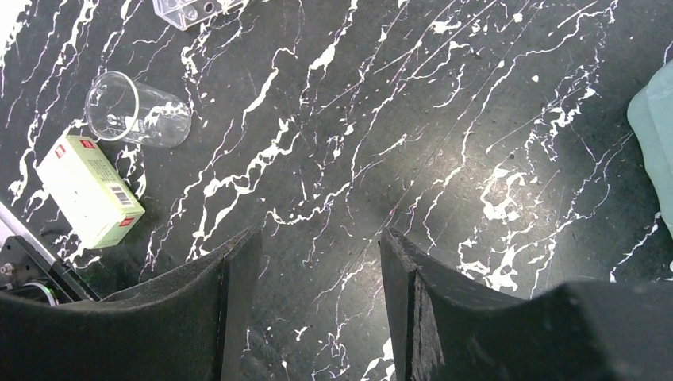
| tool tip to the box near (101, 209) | 29.0 centimeters. |
